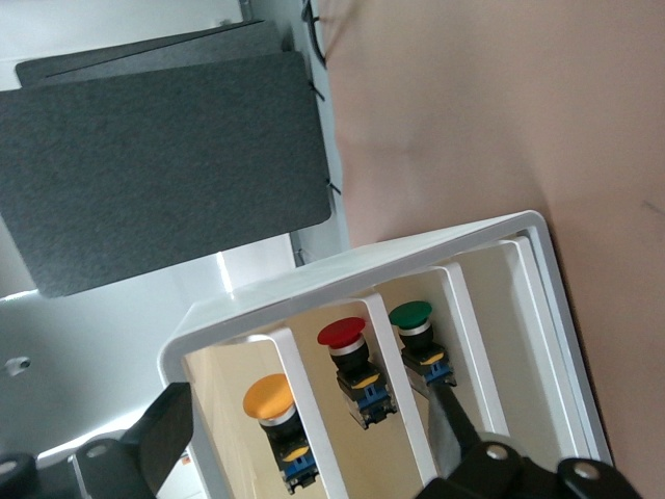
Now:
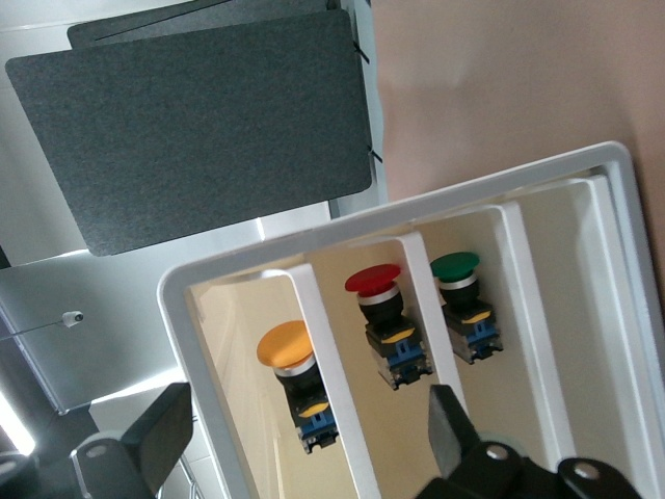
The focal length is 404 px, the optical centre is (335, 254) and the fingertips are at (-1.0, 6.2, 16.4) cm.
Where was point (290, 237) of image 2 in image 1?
[272, 306]
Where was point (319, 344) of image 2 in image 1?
[299, 396]
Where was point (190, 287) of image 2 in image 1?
[186, 355]
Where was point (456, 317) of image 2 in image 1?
[415, 359]
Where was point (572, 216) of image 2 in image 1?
[505, 269]
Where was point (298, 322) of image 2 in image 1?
[278, 375]
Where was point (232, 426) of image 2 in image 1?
[221, 468]
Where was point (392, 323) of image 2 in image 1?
[360, 370]
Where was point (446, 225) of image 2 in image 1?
[401, 281]
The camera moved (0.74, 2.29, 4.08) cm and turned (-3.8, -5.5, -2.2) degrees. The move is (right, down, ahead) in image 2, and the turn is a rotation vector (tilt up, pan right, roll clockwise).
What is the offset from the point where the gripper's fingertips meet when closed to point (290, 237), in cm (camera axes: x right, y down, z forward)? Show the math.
Same point in image 1: (272, 306)
Lens distortion: small
Corrected for the turn = (272, 306) rotated by (3.8, 5.5, 2.2) degrees = (310, 277)
Disparity in y = 277 - 237 = 40 px
Pixels from centre = 277 - 254 = 23 px
Depth = (focal length * move down - pixels from centre * move ahead) / disparity = (404 * 2.29 - 23 * 4.08) / 40 = (925.16 - 93.84) / 40 = 831.32 / 40 = 20.8 cm
Right of the camera = (x - centre x) * depth / focal length = (290 - 335) * 20.8 / 404 = -2.3 cm
Down from the camera = (y - centre y) * depth / focal length = (237 - 254) * 20.8 / 404 = -0.9 cm
From the fingertips = (right, down, depth) - fingertips = (-2.3, -0.9, 20.8) - (-1.0, 6.2, 16.4) = (-1.3, -7.1, 4.4) cm
Would closing now pinch that exact spot? no
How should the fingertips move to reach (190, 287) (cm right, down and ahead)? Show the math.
Same point in image 1: (186, 355)
Lens distortion: small
Corrected for the turn = (186, 355) rotated by (3.8, 5.5, 2.2) degrees = (227, 320)
Disparity in x = 227 - 190 = 37 px
Pixels from centre = 227 - 335 = -108 px
Depth = (focal length * move right - pixels from centre * move ahead) / disparity = (404 * 0.74 - (-108) * 4.08) / 37 = (298.96 - (-440.64)) / 37 = 739.6 / 37 = 20.0 cm
Right of the camera = (x - centre x) * depth / focal length = (190 - 335) * 20.0 / 404 = -7.2 cm
Down from the camera = (y - centre y) * depth / focal length = (287 - 254) * 20.0 / 404 = 1.6 cm
From the fingertips = (right, down, depth) - fingertips = (-7.2, 1.6, 20.0) - (-1.0, 6.2, 16.4) = (-6.2, -4.6, 3.6) cm
Would closing now pinch that exact spot? no
